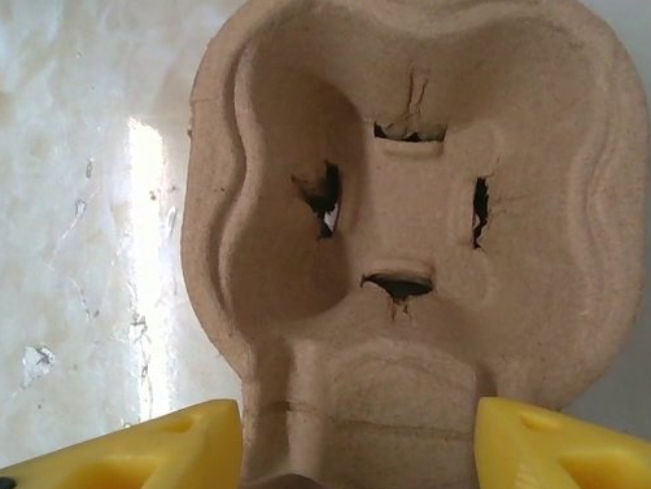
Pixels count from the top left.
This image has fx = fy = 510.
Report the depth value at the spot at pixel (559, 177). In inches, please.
4.8 in.

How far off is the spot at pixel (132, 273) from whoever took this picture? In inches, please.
8.1 in.

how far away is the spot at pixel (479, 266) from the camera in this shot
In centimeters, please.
15.1 cm.

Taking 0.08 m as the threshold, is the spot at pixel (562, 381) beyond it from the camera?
Yes.

